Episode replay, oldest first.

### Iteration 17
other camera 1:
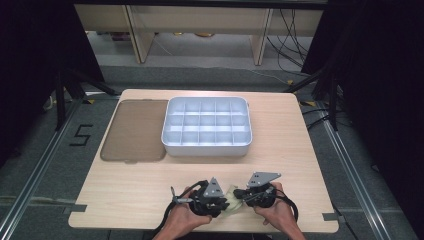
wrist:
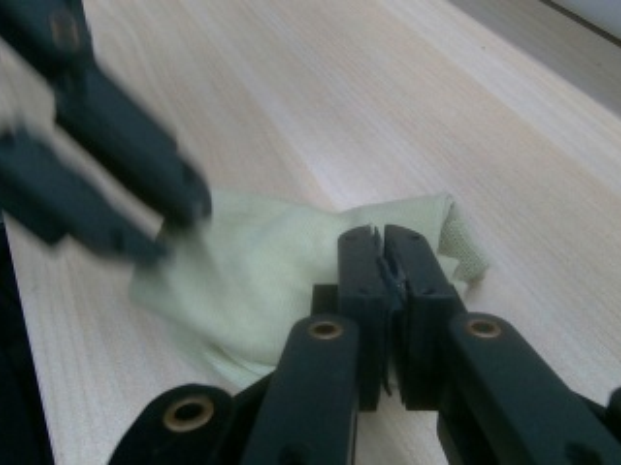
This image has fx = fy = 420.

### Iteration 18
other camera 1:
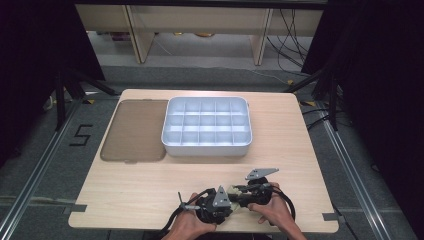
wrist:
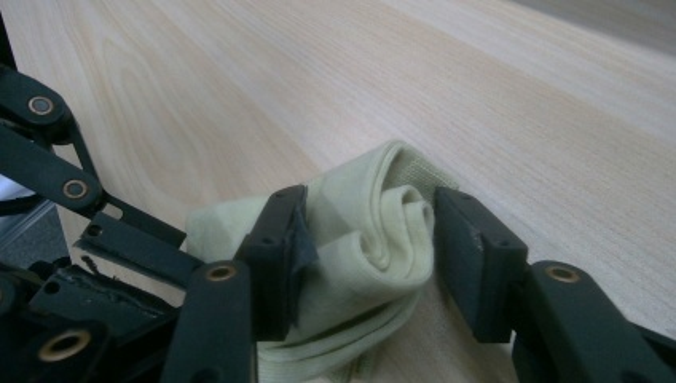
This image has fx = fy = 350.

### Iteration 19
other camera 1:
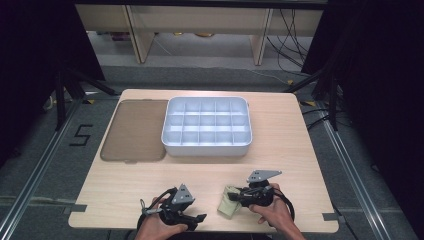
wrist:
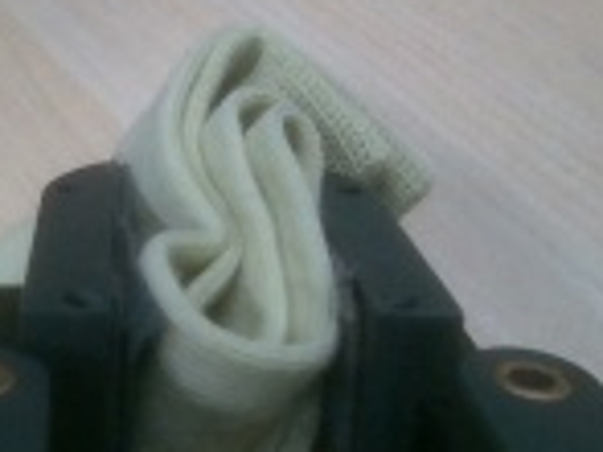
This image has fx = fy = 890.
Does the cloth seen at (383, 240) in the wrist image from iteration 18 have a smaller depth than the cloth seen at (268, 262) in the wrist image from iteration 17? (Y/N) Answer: Y.
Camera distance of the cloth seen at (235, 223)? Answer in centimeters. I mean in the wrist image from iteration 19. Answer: Approximately 8.9 centimeters.
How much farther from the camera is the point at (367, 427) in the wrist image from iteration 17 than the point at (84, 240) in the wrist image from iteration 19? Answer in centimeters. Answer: 3.3 centimeters.
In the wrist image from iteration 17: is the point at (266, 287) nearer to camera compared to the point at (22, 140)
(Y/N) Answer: N.
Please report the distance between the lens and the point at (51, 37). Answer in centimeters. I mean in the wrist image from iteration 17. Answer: Approximately 9.2 centimeters.
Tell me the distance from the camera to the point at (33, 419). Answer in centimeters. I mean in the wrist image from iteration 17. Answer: Approximately 22.1 centimeters.
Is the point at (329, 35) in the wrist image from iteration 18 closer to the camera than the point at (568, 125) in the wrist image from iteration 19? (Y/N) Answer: N.
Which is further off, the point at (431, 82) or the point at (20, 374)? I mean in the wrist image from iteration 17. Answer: The point at (20, 374).
